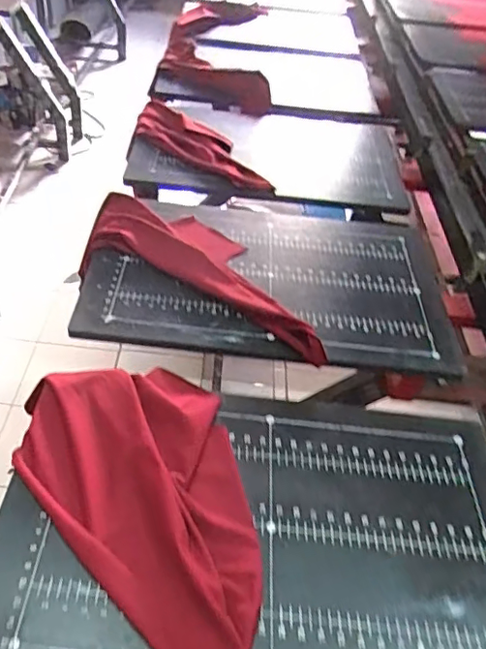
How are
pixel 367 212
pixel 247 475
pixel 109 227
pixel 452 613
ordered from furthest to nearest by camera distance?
1. pixel 367 212
2. pixel 109 227
3. pixel 247 475
4. pixel 452 613

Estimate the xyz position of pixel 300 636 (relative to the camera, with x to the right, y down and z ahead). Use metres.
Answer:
(0.059, 0.315, 0.530)

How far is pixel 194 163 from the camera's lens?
4.205 ft

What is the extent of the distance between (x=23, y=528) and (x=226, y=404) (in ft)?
0.993

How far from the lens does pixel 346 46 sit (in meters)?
2.386

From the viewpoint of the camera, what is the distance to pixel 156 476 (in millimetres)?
621

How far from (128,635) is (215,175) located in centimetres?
100.0

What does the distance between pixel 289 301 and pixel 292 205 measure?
1.163 feet

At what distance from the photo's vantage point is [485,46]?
2444 mm

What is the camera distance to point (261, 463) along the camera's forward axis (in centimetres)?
68.6

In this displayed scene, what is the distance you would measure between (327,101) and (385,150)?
57.3 centimetres

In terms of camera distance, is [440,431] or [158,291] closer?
[440,431]

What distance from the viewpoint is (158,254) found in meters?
0.983

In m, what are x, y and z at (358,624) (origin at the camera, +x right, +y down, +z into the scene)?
(0.119, 0.309, 0.548)

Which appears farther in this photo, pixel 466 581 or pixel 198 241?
pixel 198 241

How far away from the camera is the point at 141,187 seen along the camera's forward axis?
126.4 cm

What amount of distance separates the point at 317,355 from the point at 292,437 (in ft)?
0.497

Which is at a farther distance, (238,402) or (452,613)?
(238,402)

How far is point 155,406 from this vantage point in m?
0.722

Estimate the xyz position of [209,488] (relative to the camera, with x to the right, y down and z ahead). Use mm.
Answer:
(-39, 195, 631)

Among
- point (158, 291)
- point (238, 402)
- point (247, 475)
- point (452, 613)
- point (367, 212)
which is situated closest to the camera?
point (452, 613)

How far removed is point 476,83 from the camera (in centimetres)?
192.2

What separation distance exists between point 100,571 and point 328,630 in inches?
9.61
